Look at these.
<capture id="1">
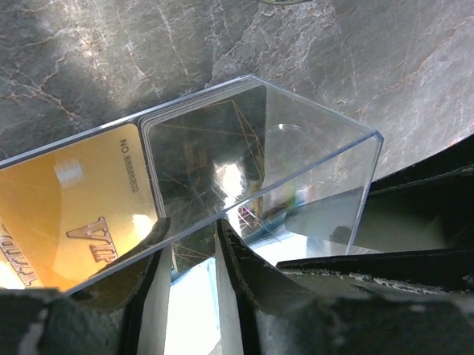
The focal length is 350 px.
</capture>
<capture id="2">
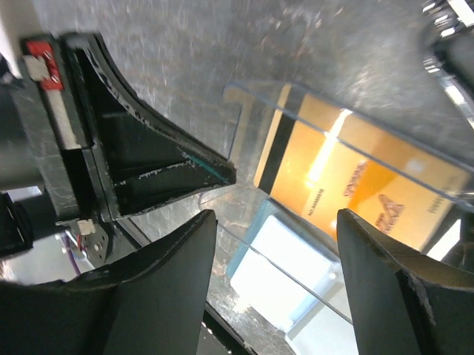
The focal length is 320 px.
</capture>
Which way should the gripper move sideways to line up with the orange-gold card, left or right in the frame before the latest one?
left
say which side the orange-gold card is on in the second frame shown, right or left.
right
